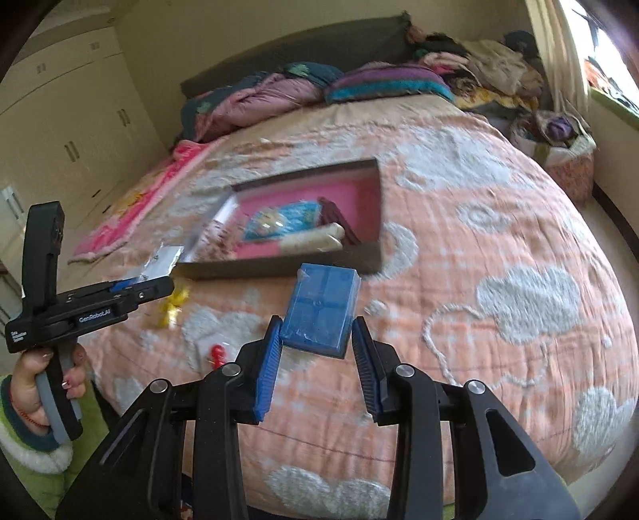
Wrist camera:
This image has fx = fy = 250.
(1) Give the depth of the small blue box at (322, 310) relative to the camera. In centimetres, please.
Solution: 11.3 centimetres
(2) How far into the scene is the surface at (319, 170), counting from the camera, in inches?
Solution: 16.6 inches
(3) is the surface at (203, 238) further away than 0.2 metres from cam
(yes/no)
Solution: yes
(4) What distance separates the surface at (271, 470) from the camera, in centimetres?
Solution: 15.6 centimetres
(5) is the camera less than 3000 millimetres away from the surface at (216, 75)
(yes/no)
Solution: yes
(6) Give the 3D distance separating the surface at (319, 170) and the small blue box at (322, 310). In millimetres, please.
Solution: 363 millimetres
